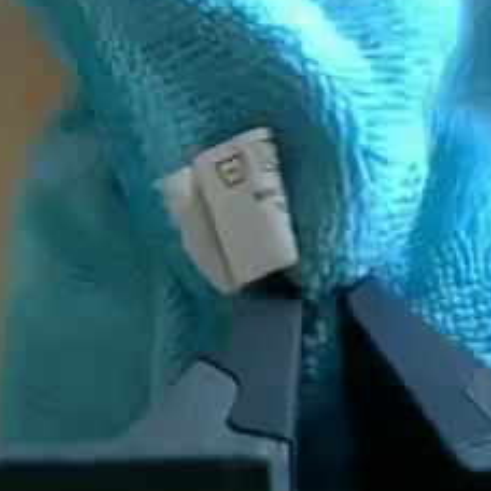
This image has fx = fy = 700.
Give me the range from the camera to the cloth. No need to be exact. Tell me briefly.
Relative to the camera, the cloth sits at a depth of 4 in.

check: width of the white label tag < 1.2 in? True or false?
True.

